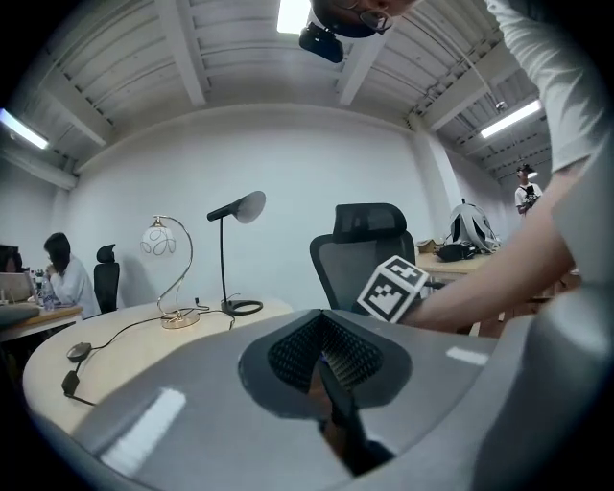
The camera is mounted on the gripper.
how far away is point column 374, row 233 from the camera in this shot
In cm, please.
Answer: Around 53.9 cm
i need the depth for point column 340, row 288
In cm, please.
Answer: Around 49.8 cm
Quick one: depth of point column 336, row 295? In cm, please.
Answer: Around 49.3 cm
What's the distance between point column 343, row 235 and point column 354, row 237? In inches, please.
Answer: Around 1.7 in
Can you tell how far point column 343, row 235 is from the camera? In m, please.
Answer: Around 0.525 m
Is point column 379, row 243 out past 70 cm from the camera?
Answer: No
